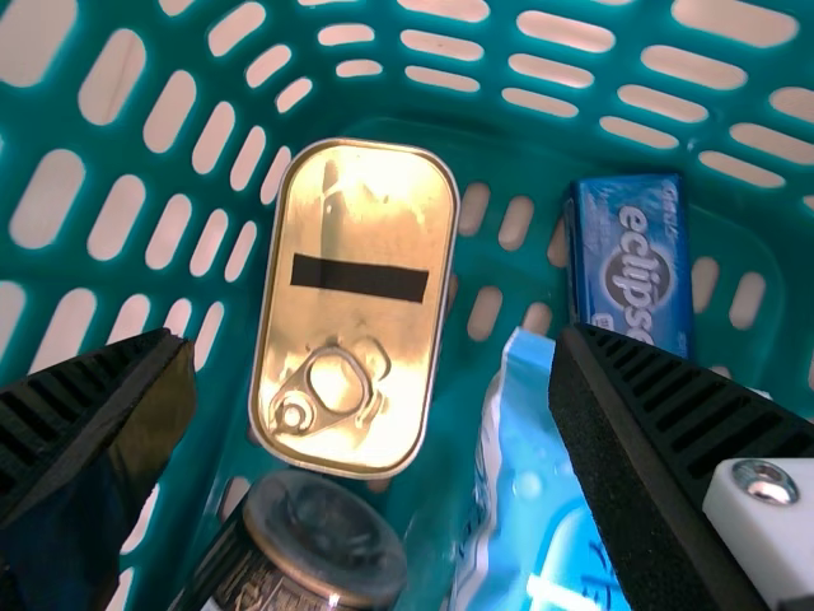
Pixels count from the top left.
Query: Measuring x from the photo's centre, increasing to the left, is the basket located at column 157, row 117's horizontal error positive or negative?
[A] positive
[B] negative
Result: A
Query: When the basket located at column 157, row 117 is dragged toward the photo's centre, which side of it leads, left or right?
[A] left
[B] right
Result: B
